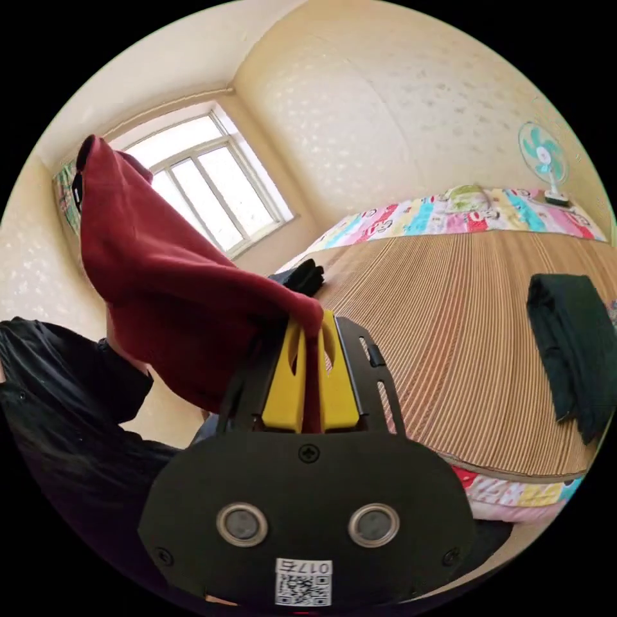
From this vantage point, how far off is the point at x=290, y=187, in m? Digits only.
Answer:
1.879
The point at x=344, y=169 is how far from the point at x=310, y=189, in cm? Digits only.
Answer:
53.8
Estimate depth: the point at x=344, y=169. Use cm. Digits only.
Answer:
148.3
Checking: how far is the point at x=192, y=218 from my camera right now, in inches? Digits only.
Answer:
57.5
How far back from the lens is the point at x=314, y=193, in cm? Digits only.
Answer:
190.9
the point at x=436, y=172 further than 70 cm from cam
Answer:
Yes.
